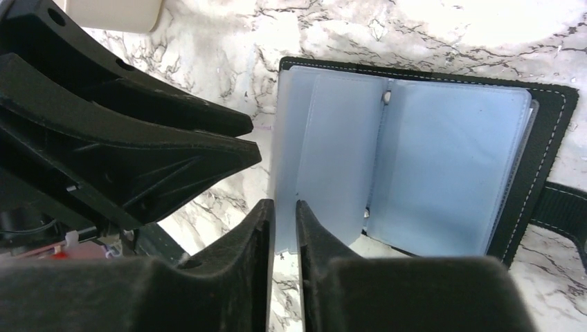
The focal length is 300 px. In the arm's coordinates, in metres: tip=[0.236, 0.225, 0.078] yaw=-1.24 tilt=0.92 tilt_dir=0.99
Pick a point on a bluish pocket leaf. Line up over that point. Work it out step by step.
Bluish pocket leaf: pixel (325, 152)
Going straight down, the gripper lands at: (284, 205)
Offset right in the picture ~ 0.014 m
Offset up in the picture ~ 0.026 m
Picture right, in the arm's axes = (cos(yaw), sin(yaw)) = (cos(-1.24), sin(-1.24)) = (0.325, -0.946)
Picture up, in the arm's axes = (-sin(yaw), cos(yaw)) = (0.946, 0.325)
Move = offset right * picture right + offset up * picture up = 0.014 * (0.325, -0.946) + 0.026 * (0.946, 0.325) = (0.029, -0.005) m
Target = tip + move = (0.236, 0.225) + (0.029, -0.005) = (0.265, 0.220) m
Length of the move = sqrt(0.029**2 + (-0.005)**2) = 0.029 m
Lined up before moving (within 0.02 m)? 0.029 >= 0.02, so no
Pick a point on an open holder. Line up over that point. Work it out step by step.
Open holder: pixel (547, 125)
Going straight down, the gripper lands at: (284, 205)
Offset right in the picture ~ 0.097 m
Offset up in the picture ~ 0.039 m
Picture right, in the arm's axes = (cos(yaw), sin(yaw)) = (cos(-1.24), sin(-1.24)) = (0.325, -0.946)
Picture up, in the arm's axes = (-sin(yaw), cos(yaw)) = (0.946, 0.325)
Move = offset right * picture right + offset up * picture up = 0.097 * (0.325, -0.946) + 0.039 * (0.946, 0.325) = (0.068, -0.079) m
Target = tip + move = (0.236, 0.225) + (0.068, -0.079) = (0.304, 0.146) m
Length of the move = sqrt(0.068**2 + (-0.079)**2) = 0.104 m
Lined up before moving (within 0.02 m)? 0.104 >= 0.02, so no
